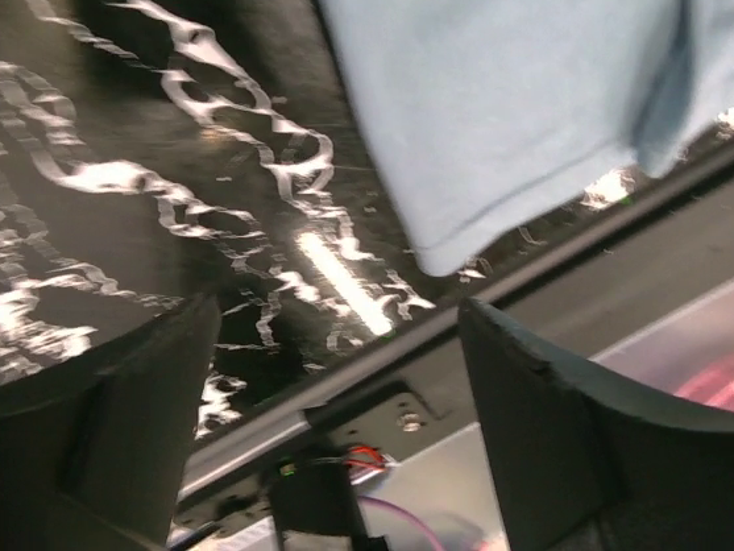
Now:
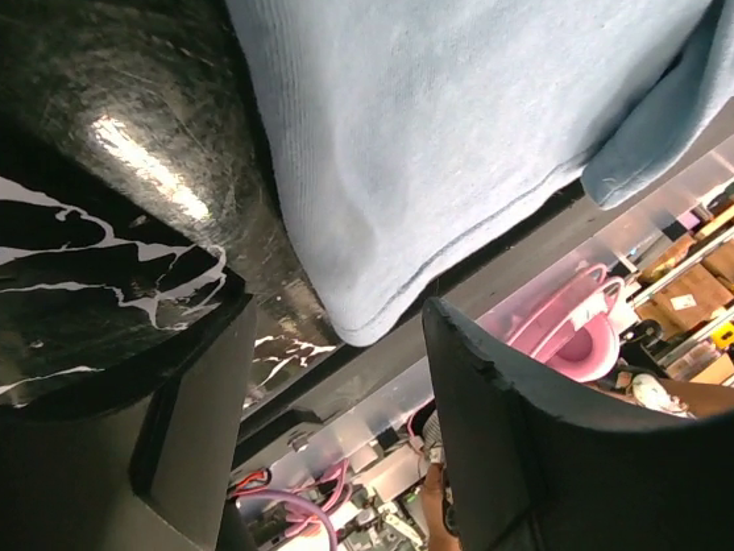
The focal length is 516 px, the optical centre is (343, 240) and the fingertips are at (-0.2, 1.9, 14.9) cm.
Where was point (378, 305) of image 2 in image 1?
[443, 229]
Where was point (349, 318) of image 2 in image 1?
[418, 233]
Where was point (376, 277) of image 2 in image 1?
[436, 201]
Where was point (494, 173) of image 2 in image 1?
[531, 129]
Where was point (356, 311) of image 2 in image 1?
[422, 226]
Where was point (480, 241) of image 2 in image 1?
[541, 202]
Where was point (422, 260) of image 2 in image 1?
[482, 202]
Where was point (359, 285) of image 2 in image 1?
[420, 200]
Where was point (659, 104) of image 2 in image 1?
[675, 77]
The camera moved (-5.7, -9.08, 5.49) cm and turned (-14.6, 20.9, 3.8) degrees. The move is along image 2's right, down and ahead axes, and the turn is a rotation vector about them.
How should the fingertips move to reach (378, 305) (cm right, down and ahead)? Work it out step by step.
Match in image 1: (443, 229)
Lens distortion: small
With the camera's turn undone = (443, 229) rotated by (14.6, -20.9, -3.8) degrees = (246, 92)
Shift in y = 92 - 305 = -213 px
Pixels from centre = 92 - 240 = -148 px
Depth = (focal length × move down - pixels from centre × move ahead) / shift = (516 × (-9.08) - (-148) × 5.49) / (-213) = (-4685.28 - (-812.52)) / (-213) = -3872.76 / (-213) = 18.2 cm
Right of the camera = (x - centre x) × depth / focal length = (378 - 343) × 18.2 / 516 = 1.2 cm
Down from the camera = (y - centre y) × depth / focal length = (305 - 240) × 18.2 / 516 = 2.3 cm
From the fingertips = (right, down, depth) - fingertips = (1.2, 2.3, 18.2) - (-0.2, 1.9, 14.9) = (1.4, 0.4, 3.3) cm
If I closed now, would that point be between the fingertips? no
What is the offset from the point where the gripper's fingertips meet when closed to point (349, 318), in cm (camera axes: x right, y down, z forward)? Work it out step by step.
Match in image 1: (418, 233)
Lens distortion: small
With the camera's turn undone = (418, 233) rotated by (14.6, -20.9, -3.8) degrees = (220, 97)
Shift in y = 97 - 318 = -221 px
Pixels from centre = 97 - 240 = -143 px
Depth = (focal length × move down - pixels from centre × move ahead) / shift = (516 × (-9.08) - (-143) × 5.49) / (-221) = (-4685.28 - (-785.07)) / (-221) = -3900.21 / (-221) = 17.6 cm
Right of the camera = (x - centre x) × depth / focal length = (349 - 343) × 17.6 / 516 = 0.2 cm
Down from the camera = (y - centre y) × depth / focal length = (318 - 240) × 17.6 / 516 = 2.7 cm
From the fingertips = (right, down, depth) - fingertips = (0.2, 2.7, 17.6) - (-0.2, 1.9, 14.9) = (0.4, 0.8, 2.7) cm
If I closed now, would that point be between the fingertips? no
